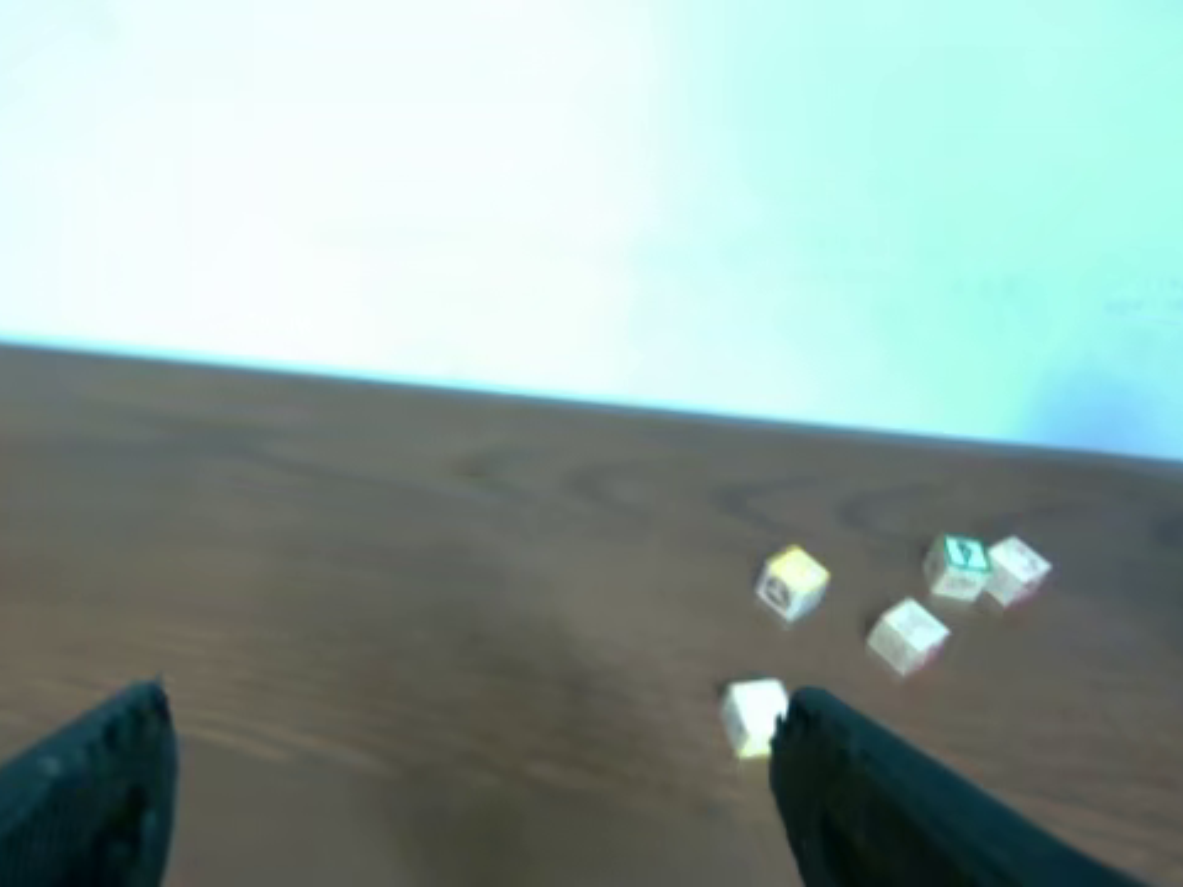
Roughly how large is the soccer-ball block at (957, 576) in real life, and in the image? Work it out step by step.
Real size ≈ 4.4 cm
Edge pixels: (957, 535), (957, 599)
Size in pixels = 599 − 535 = 64 px
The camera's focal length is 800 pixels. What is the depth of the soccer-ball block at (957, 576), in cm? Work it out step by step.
Distance from the camera = focal length × real size ÷ size in pixels = 800 × 4.4 ÷ 64 = 55.0 cm
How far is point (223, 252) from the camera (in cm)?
64.2
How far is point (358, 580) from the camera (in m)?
0.545
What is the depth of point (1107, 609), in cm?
54.4
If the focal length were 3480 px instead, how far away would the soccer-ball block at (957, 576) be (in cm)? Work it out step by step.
Distance from the camera = focal length × real size ÷ size in pixels = 3480 × 4.4 ÷ 64 = 239.3 cm
